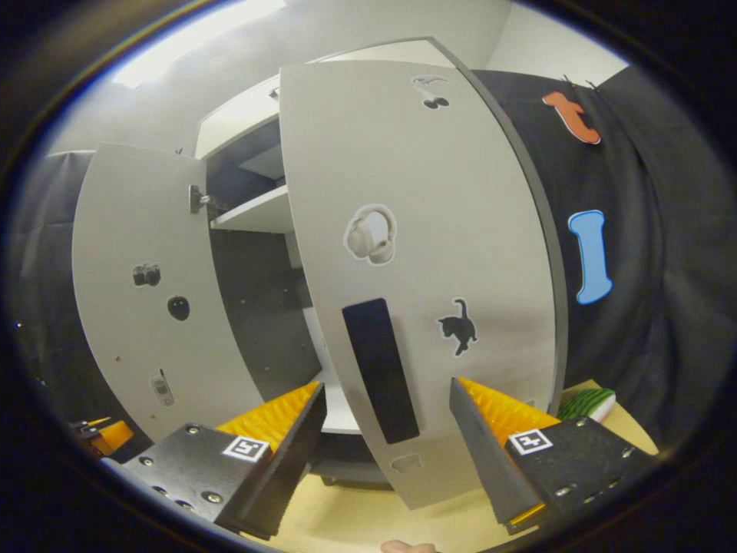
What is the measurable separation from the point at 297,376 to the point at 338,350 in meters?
0.368

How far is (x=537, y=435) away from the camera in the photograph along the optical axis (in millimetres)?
58

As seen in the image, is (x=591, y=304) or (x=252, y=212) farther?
(x=591, y=304)

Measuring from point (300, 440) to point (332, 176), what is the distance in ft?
0.588

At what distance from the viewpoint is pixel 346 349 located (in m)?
0.168

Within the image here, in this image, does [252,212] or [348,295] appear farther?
[252,212]

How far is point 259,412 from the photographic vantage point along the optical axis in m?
0.099

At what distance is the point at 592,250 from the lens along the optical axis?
18.88 inches

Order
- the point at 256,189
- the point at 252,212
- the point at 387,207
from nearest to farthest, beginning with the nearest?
the point at 387,207
the point at 252,212
the point at 256,189

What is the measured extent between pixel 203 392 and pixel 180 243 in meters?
0.223

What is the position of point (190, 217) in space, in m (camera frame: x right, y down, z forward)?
(-0.266, -0.100, 0.288)

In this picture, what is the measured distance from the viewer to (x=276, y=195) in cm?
30.6

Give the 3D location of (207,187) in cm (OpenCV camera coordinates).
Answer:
(-27.3, -17.1, 32.6)

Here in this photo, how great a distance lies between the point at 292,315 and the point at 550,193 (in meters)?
0.742

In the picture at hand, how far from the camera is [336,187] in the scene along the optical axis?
0.524ft

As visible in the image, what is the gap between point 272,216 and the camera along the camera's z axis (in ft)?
1.299

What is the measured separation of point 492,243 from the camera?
6.45 inches

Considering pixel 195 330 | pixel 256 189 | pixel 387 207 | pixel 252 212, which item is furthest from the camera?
pixel 256 189

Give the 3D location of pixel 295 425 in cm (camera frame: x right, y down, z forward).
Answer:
(-3.5, 7.7, 9.0)

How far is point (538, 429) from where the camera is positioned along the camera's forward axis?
6.3 centimetres

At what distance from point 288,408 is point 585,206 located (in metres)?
0.796

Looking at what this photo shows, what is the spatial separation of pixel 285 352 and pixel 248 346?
11.4 cm

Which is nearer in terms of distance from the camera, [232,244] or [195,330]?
[195,330]
